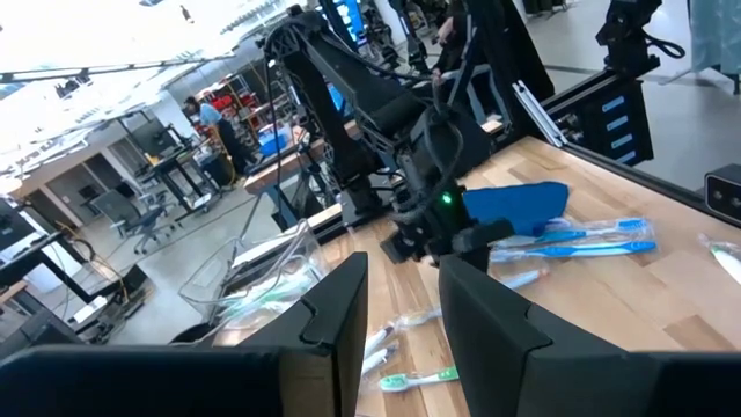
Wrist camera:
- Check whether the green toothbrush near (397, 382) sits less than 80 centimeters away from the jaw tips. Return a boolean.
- true
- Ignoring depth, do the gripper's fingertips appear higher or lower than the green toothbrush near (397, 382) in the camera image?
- higher
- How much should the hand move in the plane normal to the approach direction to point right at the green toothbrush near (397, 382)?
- 1.6 centimeters to the right, 26.1 centimeters down
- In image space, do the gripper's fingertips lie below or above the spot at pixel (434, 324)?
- above
